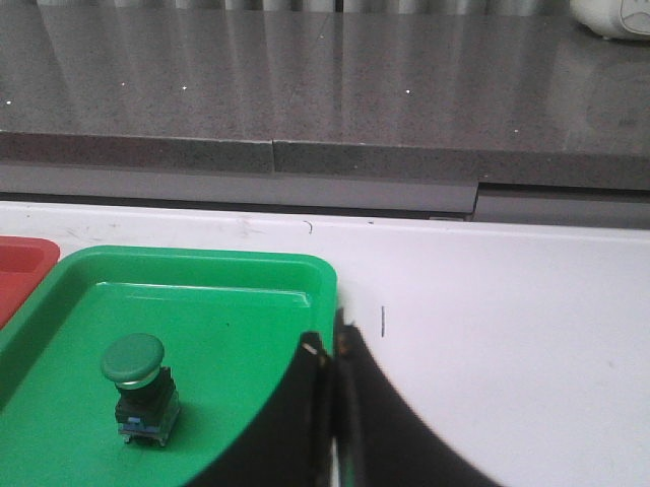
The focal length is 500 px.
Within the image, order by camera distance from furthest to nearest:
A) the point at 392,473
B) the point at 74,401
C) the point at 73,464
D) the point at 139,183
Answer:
the point at 139,183, the point at 74,401, the point at 73,464, the point at 392,473

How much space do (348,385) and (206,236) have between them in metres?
0.487

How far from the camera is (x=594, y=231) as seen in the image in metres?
0.559

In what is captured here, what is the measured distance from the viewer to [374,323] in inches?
17.55

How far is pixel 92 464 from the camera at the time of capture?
1.088 feet

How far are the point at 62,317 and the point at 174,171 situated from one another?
20.5 centimetres

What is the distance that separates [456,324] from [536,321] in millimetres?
71

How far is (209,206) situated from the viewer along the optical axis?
0.605m

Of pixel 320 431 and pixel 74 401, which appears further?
pixel 74 401

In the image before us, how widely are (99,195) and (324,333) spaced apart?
36.8cm

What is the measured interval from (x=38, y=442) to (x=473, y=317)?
35.3 cm

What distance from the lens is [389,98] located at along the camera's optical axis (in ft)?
2.098

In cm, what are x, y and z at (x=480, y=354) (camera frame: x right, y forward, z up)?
(13.1, 41.5, -10.2)

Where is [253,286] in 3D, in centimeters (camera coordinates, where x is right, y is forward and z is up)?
(-6.5, 47.6, -5.2)

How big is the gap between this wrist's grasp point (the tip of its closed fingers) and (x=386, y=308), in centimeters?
35.1

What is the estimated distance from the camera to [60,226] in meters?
0.574

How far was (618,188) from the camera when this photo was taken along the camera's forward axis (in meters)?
0.525

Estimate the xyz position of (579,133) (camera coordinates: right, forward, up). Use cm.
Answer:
(28.0, 54.8, 10.7)

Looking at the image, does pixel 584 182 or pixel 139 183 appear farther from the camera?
pixel 139 183

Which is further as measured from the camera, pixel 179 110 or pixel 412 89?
pixel 412 89

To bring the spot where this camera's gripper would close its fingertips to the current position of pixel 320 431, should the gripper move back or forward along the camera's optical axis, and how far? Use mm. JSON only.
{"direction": "back", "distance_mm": 40}

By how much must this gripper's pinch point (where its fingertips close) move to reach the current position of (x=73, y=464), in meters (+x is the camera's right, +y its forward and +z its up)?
(-0.166, 0.215, -0.121)

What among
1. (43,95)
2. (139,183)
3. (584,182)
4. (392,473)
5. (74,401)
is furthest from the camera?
(43,95)

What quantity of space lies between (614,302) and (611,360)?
0.077 meters

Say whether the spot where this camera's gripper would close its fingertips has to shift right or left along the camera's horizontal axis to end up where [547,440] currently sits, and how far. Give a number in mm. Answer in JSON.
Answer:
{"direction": "right", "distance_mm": 154}

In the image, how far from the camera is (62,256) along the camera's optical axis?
0.528 metres

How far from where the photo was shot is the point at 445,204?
57.6 centimetres
